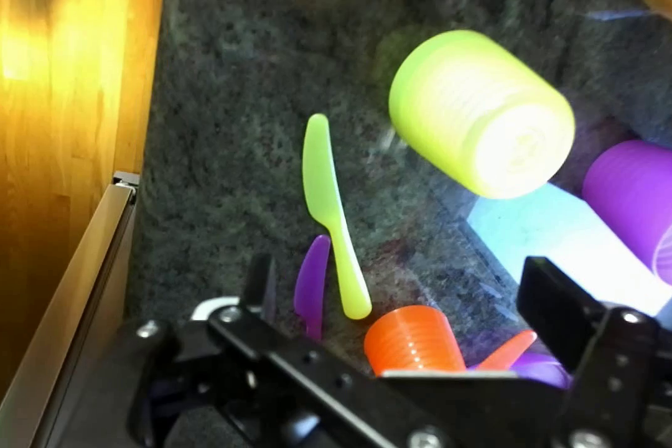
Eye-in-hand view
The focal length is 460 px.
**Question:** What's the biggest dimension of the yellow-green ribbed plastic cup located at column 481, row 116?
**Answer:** Approx. 101 millimeters.

